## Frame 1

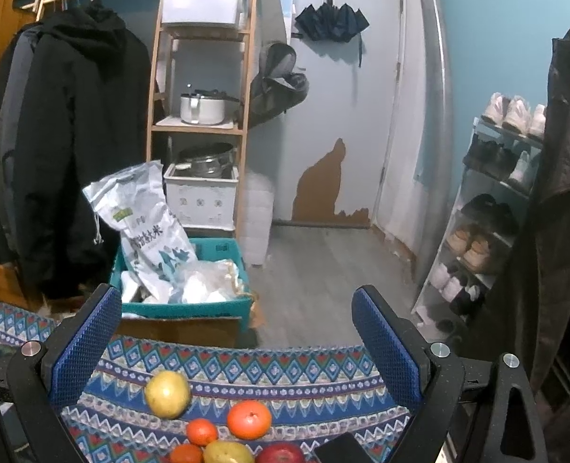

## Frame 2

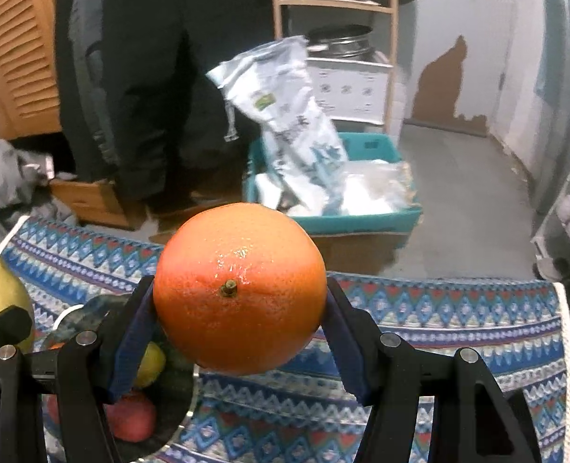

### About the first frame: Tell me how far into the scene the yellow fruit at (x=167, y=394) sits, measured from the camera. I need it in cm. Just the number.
34.9

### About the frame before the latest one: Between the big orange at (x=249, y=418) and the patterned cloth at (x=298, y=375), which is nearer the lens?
big orange

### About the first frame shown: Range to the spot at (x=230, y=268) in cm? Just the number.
64.0

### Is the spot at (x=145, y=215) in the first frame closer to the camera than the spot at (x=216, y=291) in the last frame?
Nope.

